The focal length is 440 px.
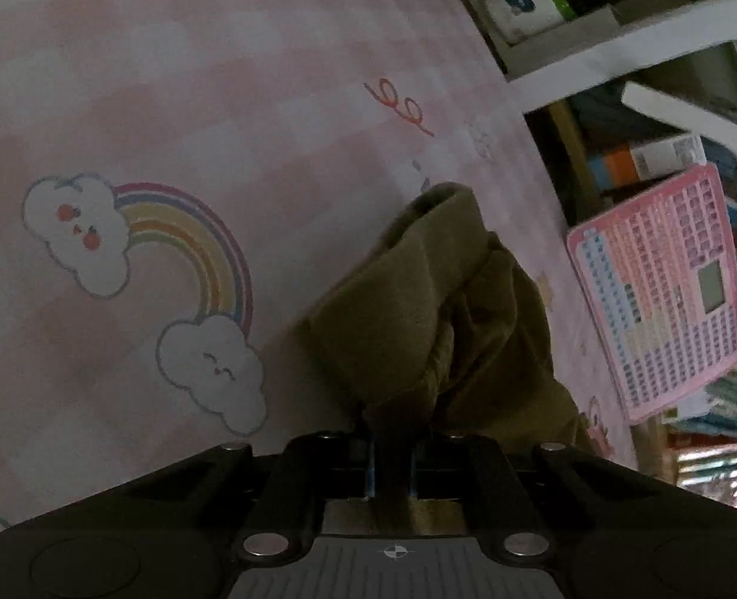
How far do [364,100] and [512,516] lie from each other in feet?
0.710

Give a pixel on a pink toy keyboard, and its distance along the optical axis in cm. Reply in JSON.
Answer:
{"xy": [663, 290], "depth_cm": 44.1}

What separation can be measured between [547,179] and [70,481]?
0.481 m

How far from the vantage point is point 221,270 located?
143mm

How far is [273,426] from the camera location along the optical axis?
14.4 cm

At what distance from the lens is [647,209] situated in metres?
0.406

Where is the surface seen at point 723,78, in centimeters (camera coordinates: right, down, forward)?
(55.0, -35.5, 46.0)

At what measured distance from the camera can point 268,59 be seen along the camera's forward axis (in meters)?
0.176

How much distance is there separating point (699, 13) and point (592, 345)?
38.7 cm

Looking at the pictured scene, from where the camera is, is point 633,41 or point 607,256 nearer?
point 633,41

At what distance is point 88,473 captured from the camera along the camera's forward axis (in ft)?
0.312

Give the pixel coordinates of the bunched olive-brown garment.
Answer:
(432, 314)

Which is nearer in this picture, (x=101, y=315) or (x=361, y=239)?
(x=101, y=315)

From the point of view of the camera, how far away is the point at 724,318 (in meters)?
0.446

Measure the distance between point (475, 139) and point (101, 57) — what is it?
10.81 inches

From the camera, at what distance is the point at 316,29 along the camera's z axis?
206 mm

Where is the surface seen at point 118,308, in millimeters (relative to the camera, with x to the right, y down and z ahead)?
(-72, 2, 113)

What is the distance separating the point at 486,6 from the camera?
17.44 inches

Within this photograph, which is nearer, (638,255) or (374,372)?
(374,372)
